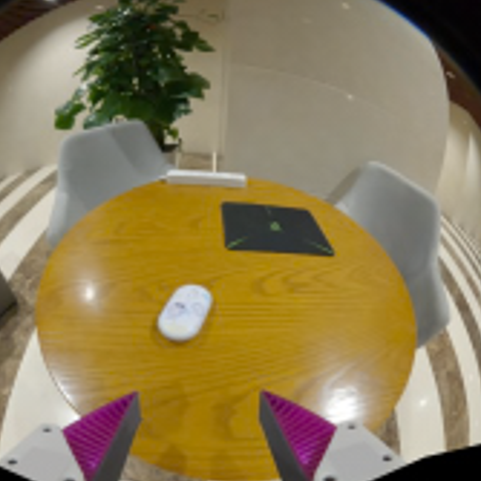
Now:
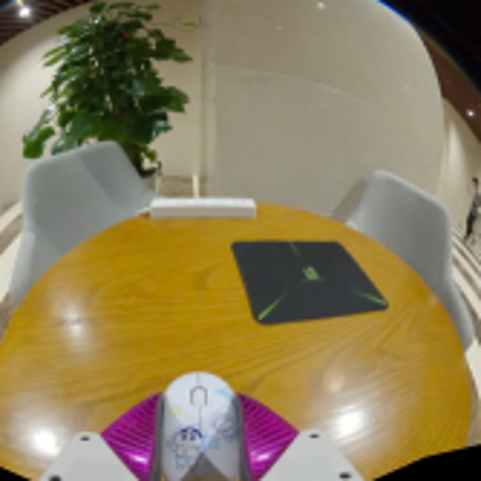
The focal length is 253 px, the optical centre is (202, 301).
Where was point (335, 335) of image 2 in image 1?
[280, 262]
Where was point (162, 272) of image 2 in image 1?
[169, 217]
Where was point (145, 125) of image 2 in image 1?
[168, 107]
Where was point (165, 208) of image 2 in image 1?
[177, 177]
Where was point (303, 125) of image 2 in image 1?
[304, 117]
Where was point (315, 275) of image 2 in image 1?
[278, 227]
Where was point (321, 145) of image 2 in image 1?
[320, 135]
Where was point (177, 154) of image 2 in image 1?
[200, 132]
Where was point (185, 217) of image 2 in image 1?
[192, 184]
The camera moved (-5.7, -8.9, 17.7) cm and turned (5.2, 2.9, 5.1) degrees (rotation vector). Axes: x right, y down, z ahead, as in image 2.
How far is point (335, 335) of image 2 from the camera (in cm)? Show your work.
In image 1: (280, 262)
Lens distortion: too large to triangulate
Depth ≈ 30.3 cm
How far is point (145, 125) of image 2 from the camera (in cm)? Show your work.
In image 1: (168, 107)
Lens distortion: too large to triangulate
Depth ≈ 108.4 cm
